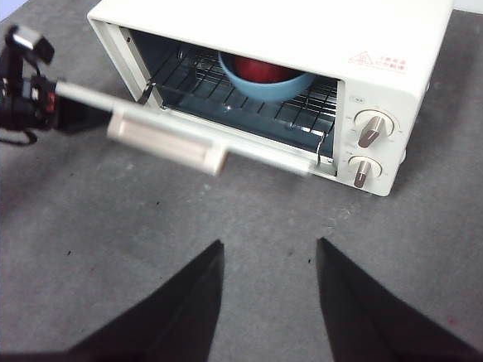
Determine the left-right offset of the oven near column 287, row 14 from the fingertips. Roughly 1.8 centimetres to the right for the oven near column 287, row 14.
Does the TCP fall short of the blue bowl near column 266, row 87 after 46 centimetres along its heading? no
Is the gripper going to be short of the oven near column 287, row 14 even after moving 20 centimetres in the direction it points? yes
